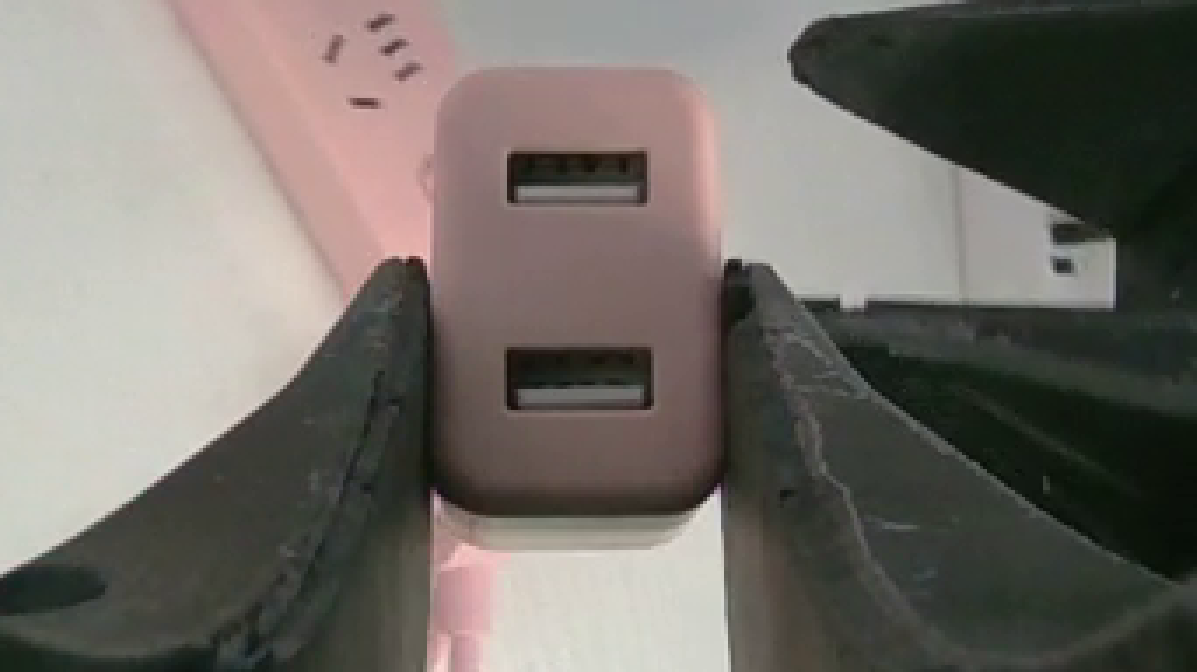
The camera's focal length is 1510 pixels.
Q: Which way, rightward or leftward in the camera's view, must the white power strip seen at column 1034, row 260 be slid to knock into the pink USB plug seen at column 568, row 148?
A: Leftward
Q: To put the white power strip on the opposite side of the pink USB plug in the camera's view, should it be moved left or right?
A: Left
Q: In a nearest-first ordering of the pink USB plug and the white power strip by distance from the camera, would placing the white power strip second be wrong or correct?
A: Correct
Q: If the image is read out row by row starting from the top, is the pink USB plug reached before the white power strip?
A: Yes
